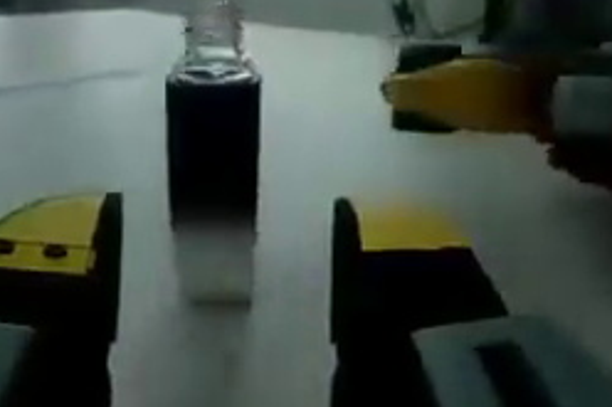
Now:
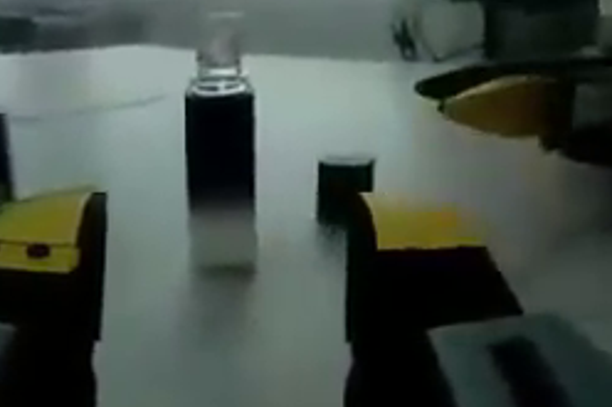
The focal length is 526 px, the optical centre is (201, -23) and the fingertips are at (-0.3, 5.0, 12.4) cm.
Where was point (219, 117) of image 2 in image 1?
[213, 107]
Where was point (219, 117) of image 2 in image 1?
[213, 107]
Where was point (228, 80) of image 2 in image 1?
[225, 64]
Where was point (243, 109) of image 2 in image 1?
[246, 98]
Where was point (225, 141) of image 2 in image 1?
[217, 132]
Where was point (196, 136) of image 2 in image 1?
[182, 126]
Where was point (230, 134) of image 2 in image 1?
[229, 127]
